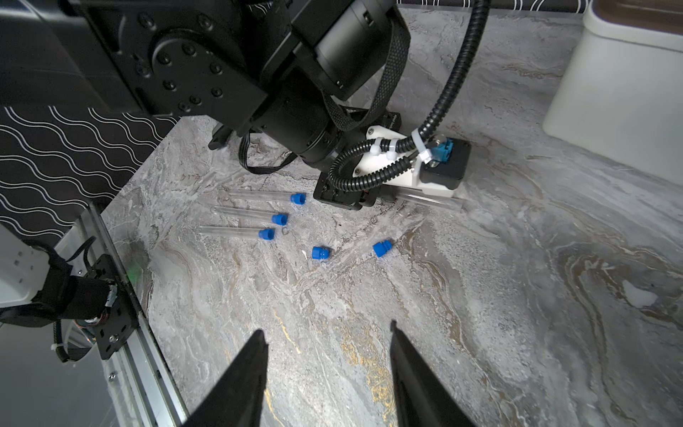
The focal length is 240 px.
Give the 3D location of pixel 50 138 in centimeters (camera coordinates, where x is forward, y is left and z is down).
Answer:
(51.2, 60.2, -14.1)

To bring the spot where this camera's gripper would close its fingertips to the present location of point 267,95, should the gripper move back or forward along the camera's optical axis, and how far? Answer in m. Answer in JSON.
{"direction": "forward", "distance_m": 0.062}

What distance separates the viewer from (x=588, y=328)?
210 mm

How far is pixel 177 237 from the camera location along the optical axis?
448 millimetres

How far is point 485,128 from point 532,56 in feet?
0.43

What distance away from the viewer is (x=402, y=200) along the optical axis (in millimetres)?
319

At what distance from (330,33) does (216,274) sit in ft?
1.17

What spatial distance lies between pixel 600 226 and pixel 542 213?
0.04m

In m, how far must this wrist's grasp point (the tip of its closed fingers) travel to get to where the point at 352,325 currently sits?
0.20

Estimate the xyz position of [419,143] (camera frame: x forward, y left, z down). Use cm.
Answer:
(16.9, -6.2, -4.4)

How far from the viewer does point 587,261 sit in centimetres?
22.8

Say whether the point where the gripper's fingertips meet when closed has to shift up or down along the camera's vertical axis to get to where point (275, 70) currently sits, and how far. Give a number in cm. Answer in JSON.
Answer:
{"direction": "up", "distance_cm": 13.3}

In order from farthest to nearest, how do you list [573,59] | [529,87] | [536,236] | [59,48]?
[529,87]
[536,236]
[573,59]
[59,48]

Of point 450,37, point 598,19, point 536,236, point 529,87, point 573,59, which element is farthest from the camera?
point 450,37

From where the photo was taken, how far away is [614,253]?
0.733 ft

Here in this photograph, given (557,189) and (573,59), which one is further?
(557,189)

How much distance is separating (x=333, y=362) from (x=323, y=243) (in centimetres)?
13.4

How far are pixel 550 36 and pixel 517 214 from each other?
271 millimetres

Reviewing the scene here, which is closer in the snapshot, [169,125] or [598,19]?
[598,19]

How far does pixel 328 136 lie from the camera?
8.49 inches

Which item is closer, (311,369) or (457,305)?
(457,305)

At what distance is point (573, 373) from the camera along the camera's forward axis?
203mm

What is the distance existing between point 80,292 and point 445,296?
1.782 ft

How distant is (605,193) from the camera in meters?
0.24

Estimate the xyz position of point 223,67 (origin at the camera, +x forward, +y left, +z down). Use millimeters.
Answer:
(134, 60, -75)

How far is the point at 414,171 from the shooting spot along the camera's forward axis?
0.757 feet

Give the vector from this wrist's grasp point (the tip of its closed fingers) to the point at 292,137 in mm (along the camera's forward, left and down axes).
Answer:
(103, 32, -106)
